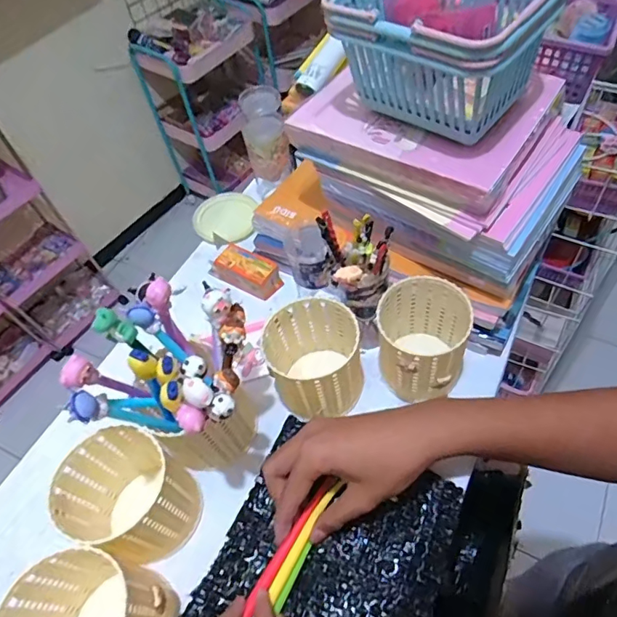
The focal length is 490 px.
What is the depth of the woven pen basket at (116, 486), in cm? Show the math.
Endpoints: (60, 463), (194, 531)
Actual span ≈ 12.3 cm
Span in the image = √((194 − 60)² + (531 − 463)²) = 150 px
Depth = focal length × actual span / span in the image = 490 × 12.3 / 150 = 40.2 cm
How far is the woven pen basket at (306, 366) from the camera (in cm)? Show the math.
Endpoints: (310, 297), (310, 419)
Actual span ≈ 11.7 cm
Span in the image = 419 − 297 = 122 px
Depth = focal length × actual span / span in the image = 490 × 11.7 / 122 = 47.0 cm
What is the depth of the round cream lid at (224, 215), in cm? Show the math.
Endpoints: (192, 219), (252, 219)
Actual span ≈ 7.9 cm
Span in the image = 252 − 192 = 60 px
Depth = focal length × actual span / span in the image = 490 × 7.9 / 60 = 64.5 cm
